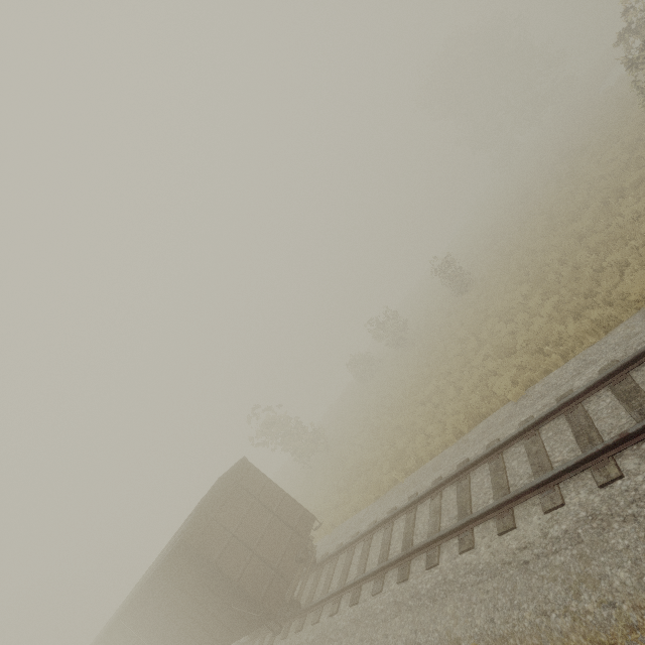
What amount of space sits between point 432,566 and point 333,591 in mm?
4200

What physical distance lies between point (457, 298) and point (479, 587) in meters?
19.6

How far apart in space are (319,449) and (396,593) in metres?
17.4

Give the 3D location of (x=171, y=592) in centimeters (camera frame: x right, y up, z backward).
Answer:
(-531, -950, -1136)

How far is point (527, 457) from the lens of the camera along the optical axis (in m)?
6.92

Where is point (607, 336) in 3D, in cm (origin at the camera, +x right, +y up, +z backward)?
(683, -33, -774)

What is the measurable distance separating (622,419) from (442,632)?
16.9 feet

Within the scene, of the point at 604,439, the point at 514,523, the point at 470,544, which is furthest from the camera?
the point at 470,544

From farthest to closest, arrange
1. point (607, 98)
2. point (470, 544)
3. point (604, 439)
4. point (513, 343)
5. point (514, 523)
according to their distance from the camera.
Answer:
1. point (607, 98)
2. point (513, 343)
3. point (470, 544)
4. point (514, 523)
5. point (604, 439)

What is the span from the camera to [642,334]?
6.64m

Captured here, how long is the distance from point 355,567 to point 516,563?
5.89 m

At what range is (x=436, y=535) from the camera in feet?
24.3

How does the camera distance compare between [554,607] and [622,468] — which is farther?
[622,468]

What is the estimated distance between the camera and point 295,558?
430 inches

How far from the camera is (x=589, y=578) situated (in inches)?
184

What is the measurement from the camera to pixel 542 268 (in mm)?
14164

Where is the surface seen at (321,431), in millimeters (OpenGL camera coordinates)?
(-40, -8715, -25703)

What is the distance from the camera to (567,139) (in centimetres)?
2691

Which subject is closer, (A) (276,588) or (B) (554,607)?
(B) (554,607)

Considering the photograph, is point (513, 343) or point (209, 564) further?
point (513, 343)
